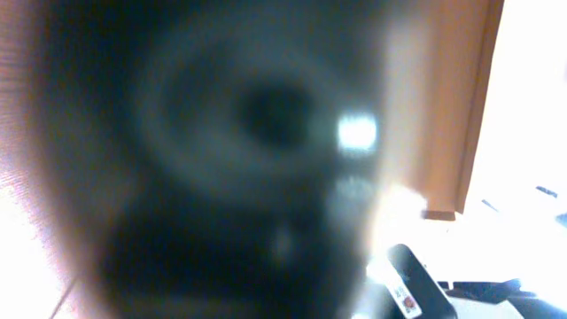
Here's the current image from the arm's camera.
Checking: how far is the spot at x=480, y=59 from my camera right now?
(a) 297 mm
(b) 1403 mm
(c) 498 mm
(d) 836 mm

(d)

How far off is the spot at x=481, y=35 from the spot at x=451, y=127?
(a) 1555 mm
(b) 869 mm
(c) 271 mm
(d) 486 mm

(c)

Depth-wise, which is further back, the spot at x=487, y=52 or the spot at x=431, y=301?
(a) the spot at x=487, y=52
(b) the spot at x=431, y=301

(a)

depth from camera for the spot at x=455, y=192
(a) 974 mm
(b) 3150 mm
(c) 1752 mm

(a)

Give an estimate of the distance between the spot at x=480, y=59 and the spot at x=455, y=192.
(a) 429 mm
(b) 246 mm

(a)

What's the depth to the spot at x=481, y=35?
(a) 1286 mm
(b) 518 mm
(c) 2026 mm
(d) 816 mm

(d)

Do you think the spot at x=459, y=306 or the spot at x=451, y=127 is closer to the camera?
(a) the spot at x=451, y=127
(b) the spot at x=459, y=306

(b)

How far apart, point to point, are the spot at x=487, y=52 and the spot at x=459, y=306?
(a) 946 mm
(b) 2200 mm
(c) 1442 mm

(a)

